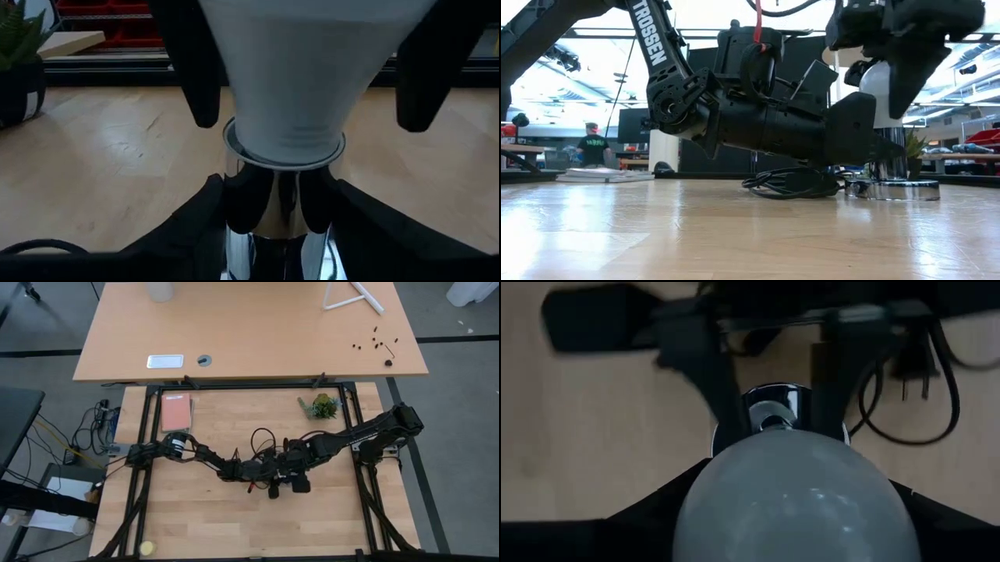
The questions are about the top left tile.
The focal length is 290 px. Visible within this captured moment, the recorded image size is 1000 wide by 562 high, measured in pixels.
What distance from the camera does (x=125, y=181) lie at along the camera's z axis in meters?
0.201

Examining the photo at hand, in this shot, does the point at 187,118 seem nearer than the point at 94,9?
Yes

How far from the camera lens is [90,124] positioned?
284 mm

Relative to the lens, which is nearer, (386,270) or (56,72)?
(386,270)

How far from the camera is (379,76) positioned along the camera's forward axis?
35.3 cm

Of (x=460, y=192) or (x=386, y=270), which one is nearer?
(x=386, y=270)

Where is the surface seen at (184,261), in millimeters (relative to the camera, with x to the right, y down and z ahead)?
(-13, 24, 56)

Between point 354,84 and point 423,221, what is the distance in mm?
138

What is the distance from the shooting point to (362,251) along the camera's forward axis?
0.077 metres

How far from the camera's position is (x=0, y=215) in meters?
0.175

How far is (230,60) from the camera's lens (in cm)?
6.5

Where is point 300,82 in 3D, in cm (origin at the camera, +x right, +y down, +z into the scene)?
(1.1, -1.2, 6.2)

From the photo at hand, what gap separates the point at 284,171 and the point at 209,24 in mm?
40

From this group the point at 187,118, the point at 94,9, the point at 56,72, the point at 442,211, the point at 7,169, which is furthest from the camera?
the point at 94,9

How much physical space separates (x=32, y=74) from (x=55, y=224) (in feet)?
0.604

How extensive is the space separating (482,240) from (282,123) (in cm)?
15.2

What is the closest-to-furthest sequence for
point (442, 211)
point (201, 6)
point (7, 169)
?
point (201, 6) → point (442, 211) → point (7, 169)

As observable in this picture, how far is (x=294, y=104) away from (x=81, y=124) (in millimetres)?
278

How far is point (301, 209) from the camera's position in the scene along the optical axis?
0.273 ft

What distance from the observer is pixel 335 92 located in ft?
0.213

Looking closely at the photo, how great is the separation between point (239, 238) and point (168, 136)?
18.0 cm

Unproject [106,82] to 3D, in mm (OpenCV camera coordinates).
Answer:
(-188, -76, 381)

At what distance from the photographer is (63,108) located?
321mm
